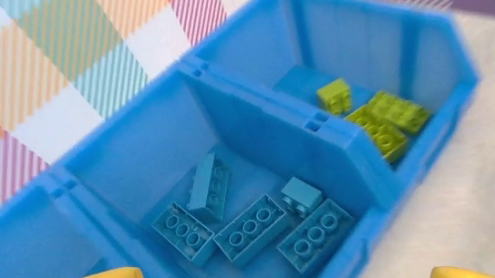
Guess how far the green lego at 335,99 is from the lens. [centimetres]
about 38.8 cm
For the light blue brick at 261,223, is its width over 7 cm? (yes/no)
no
How far off is the light blue brick at 261,223 from whoever took this picture in centimetres?
about 32.2 cm
